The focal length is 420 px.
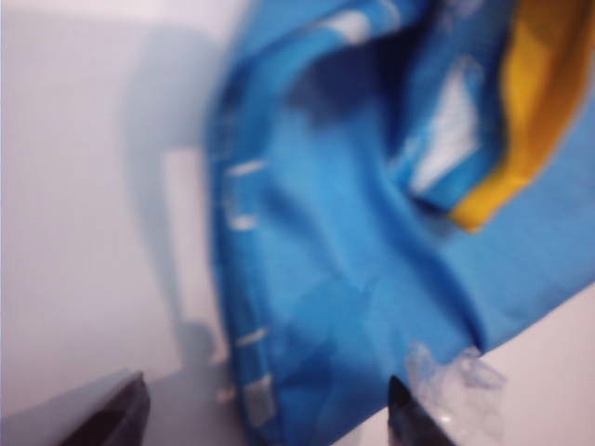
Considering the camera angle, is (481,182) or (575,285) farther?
(575,285)

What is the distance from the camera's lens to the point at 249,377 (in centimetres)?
12.3

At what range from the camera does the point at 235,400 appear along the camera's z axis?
124mm

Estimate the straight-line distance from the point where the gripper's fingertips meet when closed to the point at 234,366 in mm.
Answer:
30

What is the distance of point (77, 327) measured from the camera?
0.101 meters

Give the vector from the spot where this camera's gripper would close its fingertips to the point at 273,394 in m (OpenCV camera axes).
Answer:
(0.000, 0.013, 0.032)

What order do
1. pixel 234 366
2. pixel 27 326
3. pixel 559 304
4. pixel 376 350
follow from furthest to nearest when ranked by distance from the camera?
pixel 559 304 > pixel 376 350 > pixel 234 366 > pixel 27 326

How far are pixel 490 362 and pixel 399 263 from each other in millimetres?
76

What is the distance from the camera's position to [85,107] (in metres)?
0.100

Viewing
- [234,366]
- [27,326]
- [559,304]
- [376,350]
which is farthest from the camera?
[559,304]

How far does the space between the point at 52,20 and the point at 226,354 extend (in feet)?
0.310

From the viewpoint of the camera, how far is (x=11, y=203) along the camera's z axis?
3.67 inches

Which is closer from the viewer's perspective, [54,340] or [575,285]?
[54,340]

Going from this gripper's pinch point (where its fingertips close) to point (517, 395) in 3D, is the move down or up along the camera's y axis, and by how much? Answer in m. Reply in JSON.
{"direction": "down", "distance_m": 0.045}

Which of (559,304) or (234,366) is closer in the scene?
(234,366)

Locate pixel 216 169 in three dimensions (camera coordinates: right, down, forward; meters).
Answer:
(-0.025, -0.015, 0.117)

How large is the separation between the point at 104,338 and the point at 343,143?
0.090 meters

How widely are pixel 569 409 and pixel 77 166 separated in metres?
0.268

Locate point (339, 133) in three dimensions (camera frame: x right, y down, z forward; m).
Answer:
(0.011, -0.030, 0.138)

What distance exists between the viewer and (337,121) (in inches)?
5.40

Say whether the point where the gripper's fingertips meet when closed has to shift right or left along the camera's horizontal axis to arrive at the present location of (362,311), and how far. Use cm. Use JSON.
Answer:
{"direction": "right", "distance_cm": 2.9}

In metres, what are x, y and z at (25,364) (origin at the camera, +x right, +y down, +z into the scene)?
(-0.063, 0.032, 0.095)

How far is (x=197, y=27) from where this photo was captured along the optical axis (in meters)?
0.114

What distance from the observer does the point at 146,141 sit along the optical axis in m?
0.108

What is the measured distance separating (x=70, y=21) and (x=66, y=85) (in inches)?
0.59

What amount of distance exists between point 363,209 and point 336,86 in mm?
41

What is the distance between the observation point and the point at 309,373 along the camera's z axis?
133mm
